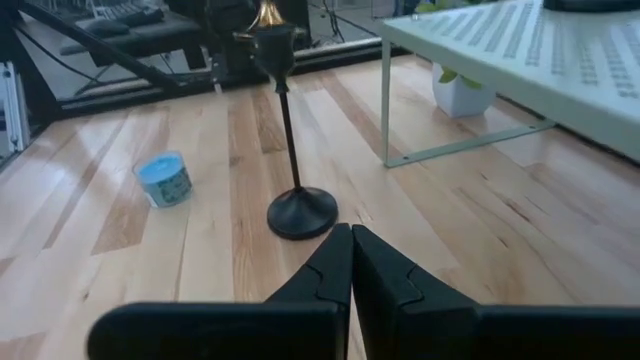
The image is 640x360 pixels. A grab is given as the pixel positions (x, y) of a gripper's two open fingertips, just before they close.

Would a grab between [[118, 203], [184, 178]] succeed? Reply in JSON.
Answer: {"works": false, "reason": "finger_hits_object"}

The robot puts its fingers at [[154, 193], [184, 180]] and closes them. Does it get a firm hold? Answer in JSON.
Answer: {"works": false, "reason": "too_narrow"}

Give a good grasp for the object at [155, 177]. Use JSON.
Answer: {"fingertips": [[136, 200], [200, 174]]}

